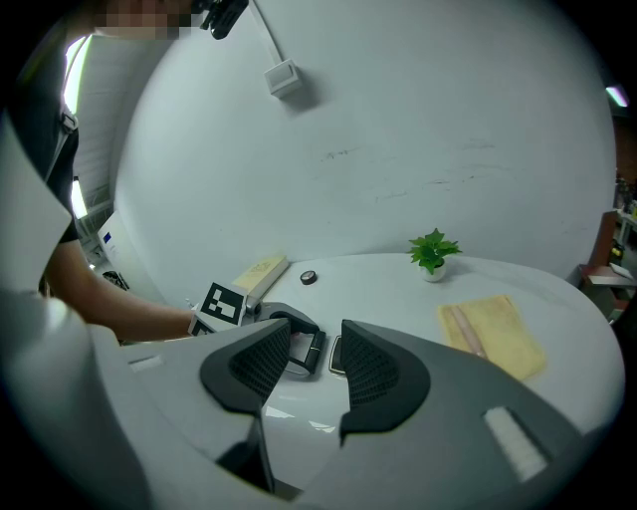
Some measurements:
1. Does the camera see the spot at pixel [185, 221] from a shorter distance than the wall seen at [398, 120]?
no
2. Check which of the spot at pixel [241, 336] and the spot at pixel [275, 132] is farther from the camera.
the spot at pixel [275, 132]
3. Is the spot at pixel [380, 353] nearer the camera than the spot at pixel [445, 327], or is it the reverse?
the spot at pixel [380, 353]
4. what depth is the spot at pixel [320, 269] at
49 centimeters
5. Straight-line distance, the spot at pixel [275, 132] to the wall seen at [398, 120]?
35 centimeters
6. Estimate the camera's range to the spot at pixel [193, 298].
117 centimeters
